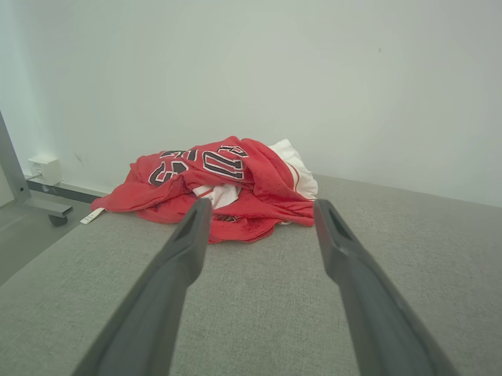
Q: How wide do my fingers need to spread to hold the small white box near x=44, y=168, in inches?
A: around 3.4 in
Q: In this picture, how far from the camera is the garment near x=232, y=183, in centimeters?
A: around 31.8 cm
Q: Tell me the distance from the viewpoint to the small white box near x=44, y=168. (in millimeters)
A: around 798 mm
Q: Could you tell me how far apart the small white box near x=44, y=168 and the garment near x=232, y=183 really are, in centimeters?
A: around 81.6 cm
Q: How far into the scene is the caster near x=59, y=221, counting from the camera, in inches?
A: around 29.3 in
